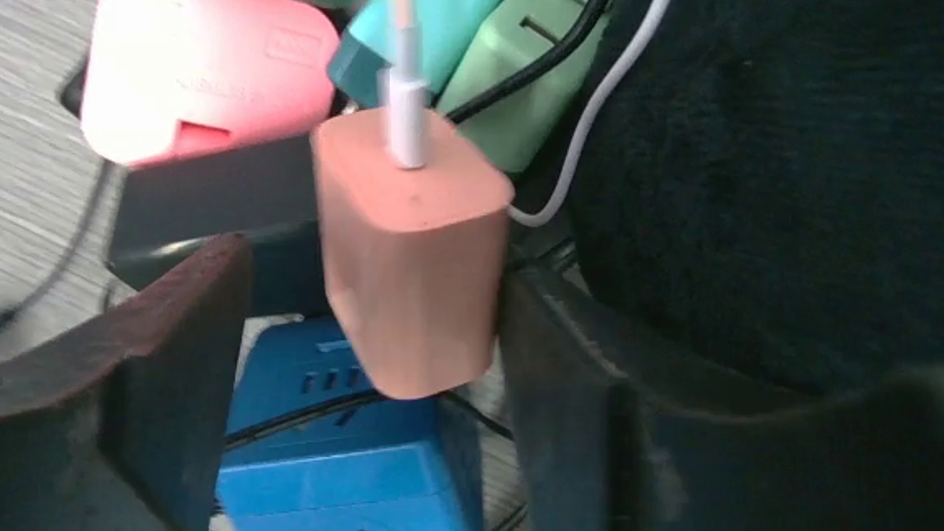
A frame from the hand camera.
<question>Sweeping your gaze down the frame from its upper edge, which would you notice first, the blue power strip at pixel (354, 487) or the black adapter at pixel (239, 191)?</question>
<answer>The black adapter</answer>
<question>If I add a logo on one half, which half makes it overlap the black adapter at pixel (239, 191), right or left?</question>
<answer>Left</answer>
